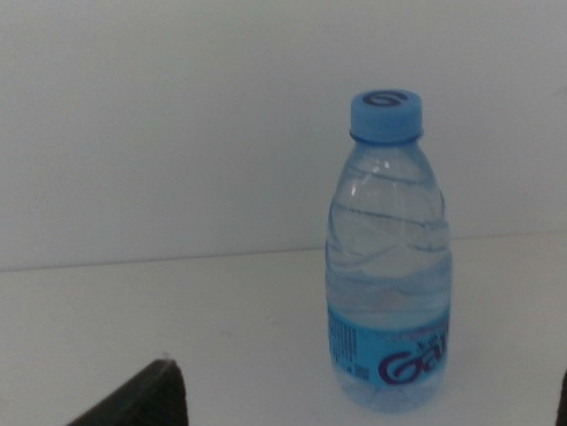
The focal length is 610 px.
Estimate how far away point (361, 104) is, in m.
0.269
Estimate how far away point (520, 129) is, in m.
0.440
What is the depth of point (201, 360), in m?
0.373
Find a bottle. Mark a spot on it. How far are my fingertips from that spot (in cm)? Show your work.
Where the fingertips would meet: at (367, 411), depth ≈ 11.9 cm
Bottle: at (388, 257), depth ≈ 28.8 cm
Ahead = object depth - fingertip depth = 28.8 - 11.9 = 16.9 cm
Right of the fingertips ≈ 2.0 cm
Down from the fingertips ≈ -2.7 cm
Total distance = √(ahead² + right² + down²) = √(16.9² + 2.0² + (-2.7)²) = 17.2 cm
